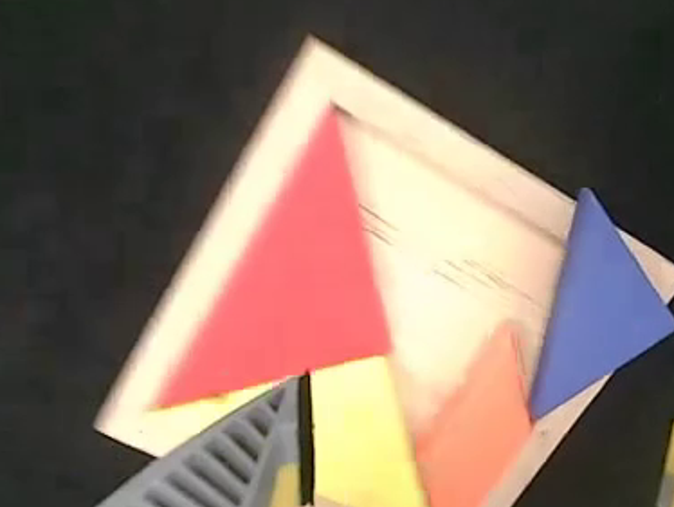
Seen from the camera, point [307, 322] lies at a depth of 0.229 meters.
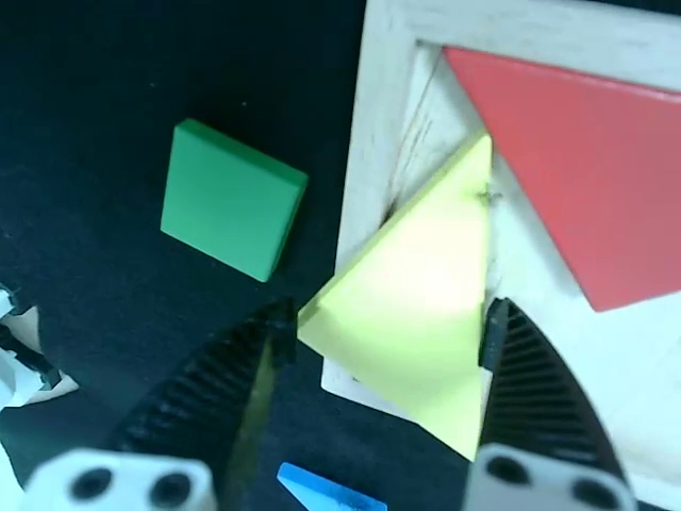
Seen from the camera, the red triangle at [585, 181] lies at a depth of 0.102 meters.
